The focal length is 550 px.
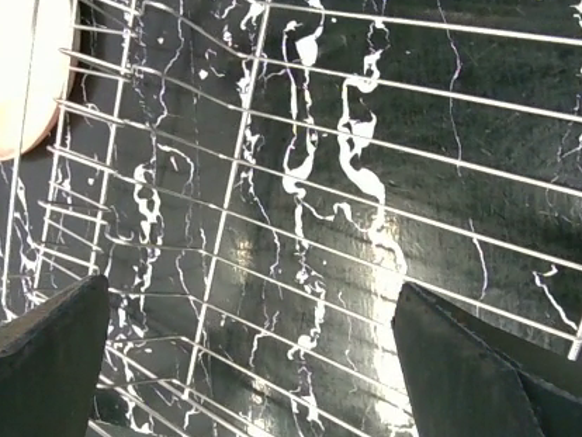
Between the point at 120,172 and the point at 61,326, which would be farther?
the point at 120,172

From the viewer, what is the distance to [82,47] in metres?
0.432

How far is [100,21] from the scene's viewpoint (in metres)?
0.419

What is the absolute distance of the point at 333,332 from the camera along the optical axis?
0.325 meters

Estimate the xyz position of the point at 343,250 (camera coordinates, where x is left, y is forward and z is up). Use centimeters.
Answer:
(-3.0, 32.0, -1.9)

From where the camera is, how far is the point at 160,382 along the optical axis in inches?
15.69

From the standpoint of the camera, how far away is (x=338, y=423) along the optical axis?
32.6cm

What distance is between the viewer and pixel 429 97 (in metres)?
0.292

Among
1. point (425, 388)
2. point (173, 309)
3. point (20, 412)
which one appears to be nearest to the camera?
point (20, 412)

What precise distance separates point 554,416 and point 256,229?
0.939ft

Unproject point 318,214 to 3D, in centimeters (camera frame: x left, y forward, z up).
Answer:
(-1.6, 32.8, 0.2)

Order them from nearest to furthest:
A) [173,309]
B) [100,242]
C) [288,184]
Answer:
[288,184], [173,309], [100,242]

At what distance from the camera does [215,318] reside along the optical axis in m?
0.370

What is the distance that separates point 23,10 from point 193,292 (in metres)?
0.297

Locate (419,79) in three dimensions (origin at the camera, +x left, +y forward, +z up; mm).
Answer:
(-67, 294, 73)

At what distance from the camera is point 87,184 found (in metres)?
0.433

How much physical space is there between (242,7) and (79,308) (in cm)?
27.6

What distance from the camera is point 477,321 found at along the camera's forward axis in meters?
0.112

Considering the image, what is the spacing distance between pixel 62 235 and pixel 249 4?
0.247 m

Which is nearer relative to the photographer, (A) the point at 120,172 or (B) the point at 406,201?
(B) the point at 406,201

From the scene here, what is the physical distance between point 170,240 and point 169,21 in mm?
155

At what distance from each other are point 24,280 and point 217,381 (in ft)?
0.747
